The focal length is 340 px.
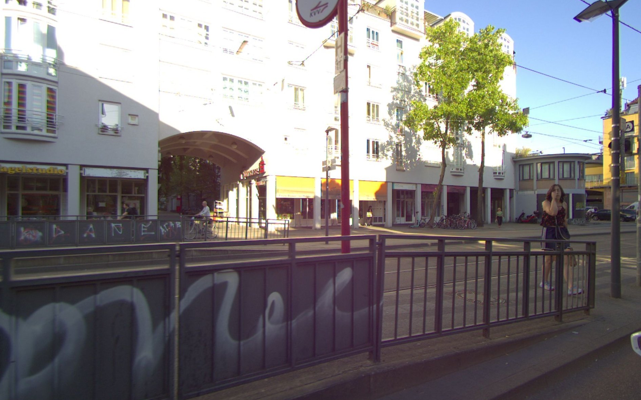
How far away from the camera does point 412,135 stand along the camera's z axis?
91.8ft

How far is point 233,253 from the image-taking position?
10.0m

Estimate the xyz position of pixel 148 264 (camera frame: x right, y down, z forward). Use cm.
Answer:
(-450, 163, 879)

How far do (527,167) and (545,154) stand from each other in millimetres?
2359

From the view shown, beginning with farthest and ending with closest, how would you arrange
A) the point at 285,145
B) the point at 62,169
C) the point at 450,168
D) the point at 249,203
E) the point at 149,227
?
the point at 450,168 > the point at 249,203 > the point at 285,145 > the point at 62,169 > the point at 149,227

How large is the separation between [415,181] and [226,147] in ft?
51.1

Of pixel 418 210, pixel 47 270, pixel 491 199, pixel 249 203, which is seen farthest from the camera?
pixel 491 199

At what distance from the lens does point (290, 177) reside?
22.1 metres

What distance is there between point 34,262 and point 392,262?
8875 mm

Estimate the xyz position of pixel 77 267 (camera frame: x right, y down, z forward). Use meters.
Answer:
(-5.85, 1.56, 8.10)

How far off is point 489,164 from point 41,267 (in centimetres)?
3538

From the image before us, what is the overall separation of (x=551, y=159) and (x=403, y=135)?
17029 mm

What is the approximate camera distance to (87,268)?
8.16m

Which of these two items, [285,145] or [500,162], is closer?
[285,145]

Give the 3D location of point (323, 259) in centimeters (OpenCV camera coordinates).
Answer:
(7, 168, 986)

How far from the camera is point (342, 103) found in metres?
2.70

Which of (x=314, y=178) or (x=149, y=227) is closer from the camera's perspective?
(x=149, y=227)

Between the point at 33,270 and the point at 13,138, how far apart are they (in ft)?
36.2

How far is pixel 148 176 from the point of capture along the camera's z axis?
17.8m

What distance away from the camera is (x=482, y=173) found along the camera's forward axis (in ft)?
108

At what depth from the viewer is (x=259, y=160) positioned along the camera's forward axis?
22439 mm

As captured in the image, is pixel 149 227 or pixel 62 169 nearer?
pixel 149 227

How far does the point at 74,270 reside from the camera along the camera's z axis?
316 inches
